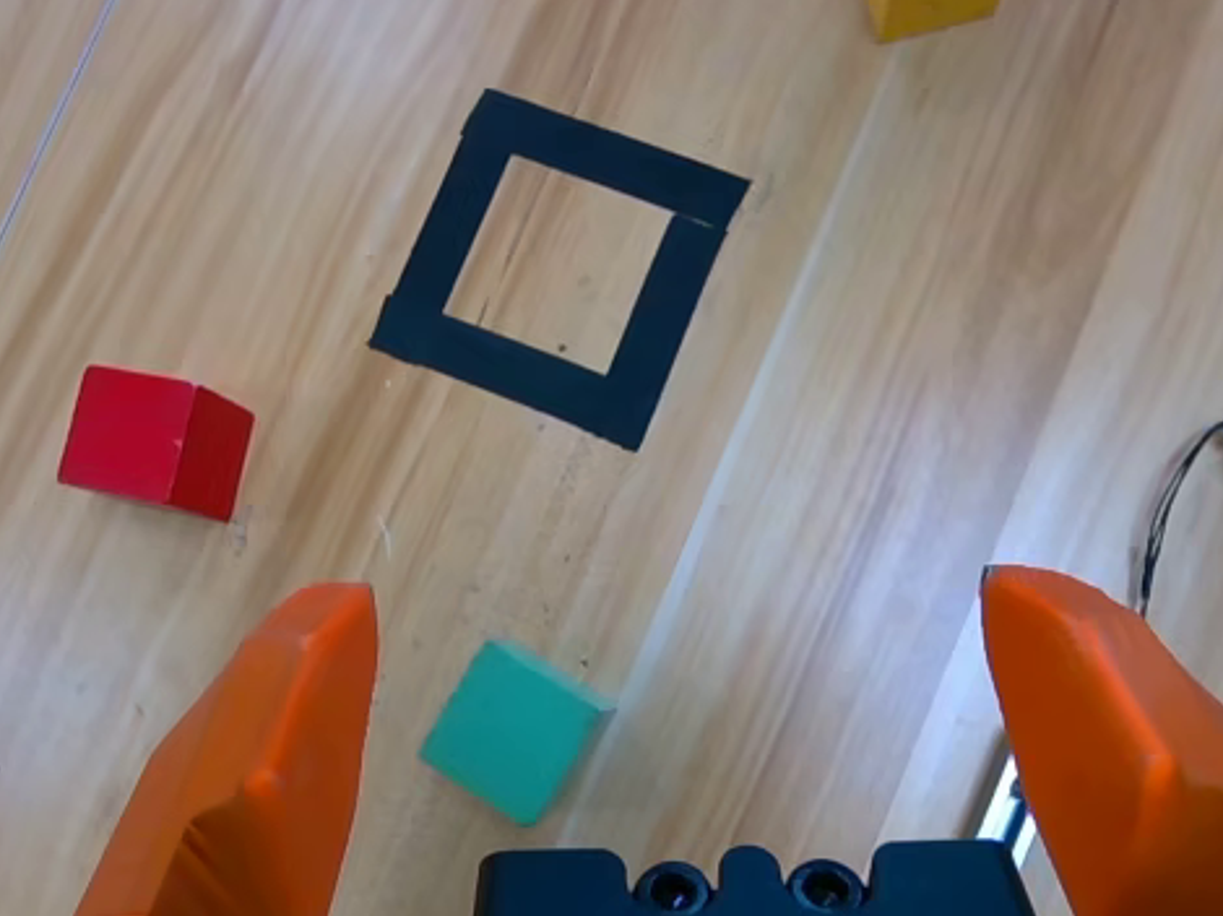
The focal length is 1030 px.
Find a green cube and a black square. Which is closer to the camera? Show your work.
Green cube: at (519, 722), depth ≈ 29.7 cm
Black square: at (610, 404), depth ≈ 34.6 cm
Compare the depths: 29.7 < 34.6
Closer: green cube
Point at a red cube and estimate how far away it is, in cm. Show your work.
Pixel: (154, 441)
Edge pixels: (143, 502), (171, 380)
Apparent size = √((171 − 143)² + (502 − 380)²) = 125 px
Physical size ≈ 3.9 cm
Depth = focal length × physical size ÷ apparent size = 1030 × 3.9 ÷ 125 = 32.1 cm
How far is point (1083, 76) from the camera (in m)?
0.339
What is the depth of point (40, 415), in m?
0.373
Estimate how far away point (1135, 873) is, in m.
0.099
